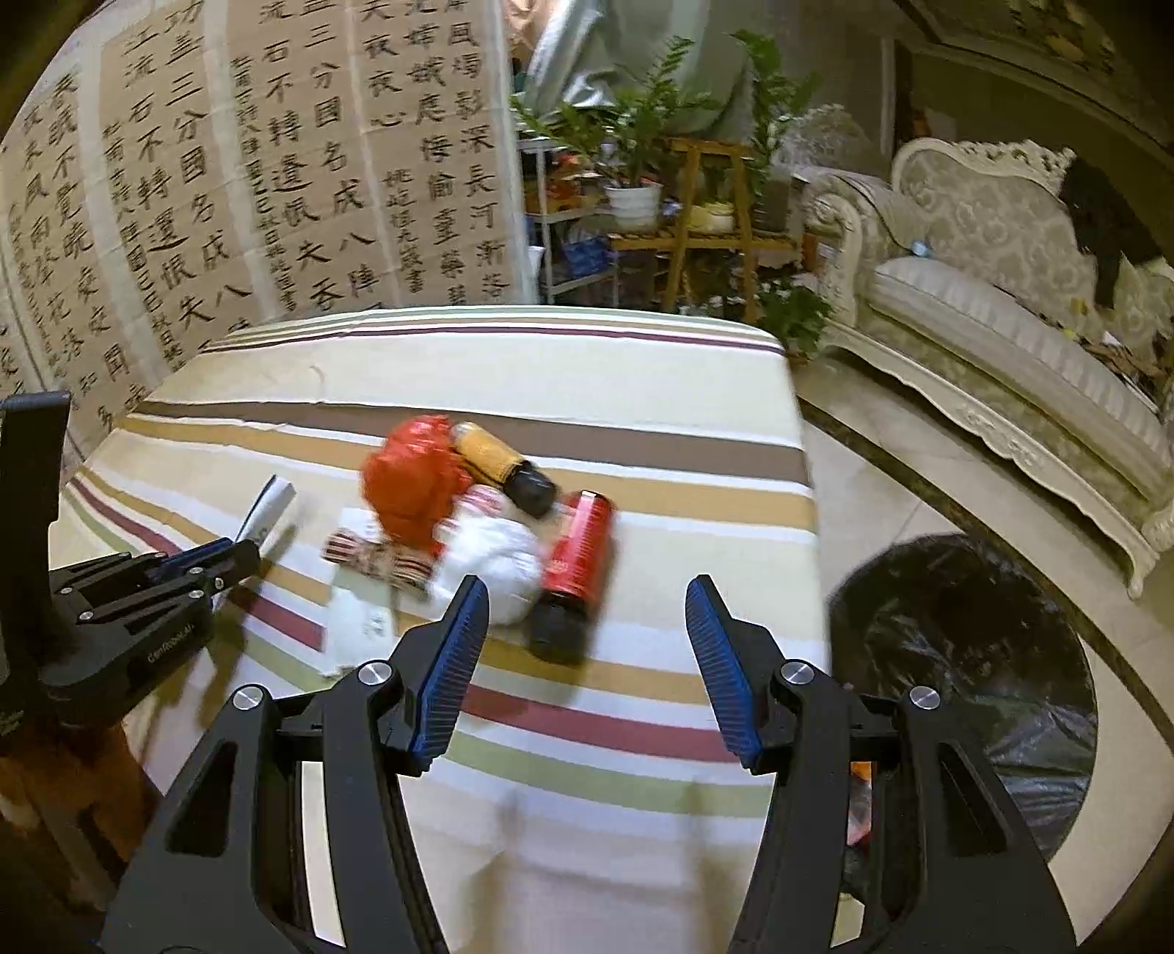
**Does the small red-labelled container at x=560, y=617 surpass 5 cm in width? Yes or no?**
No

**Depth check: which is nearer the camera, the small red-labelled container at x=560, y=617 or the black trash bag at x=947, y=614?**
small red-labelled container

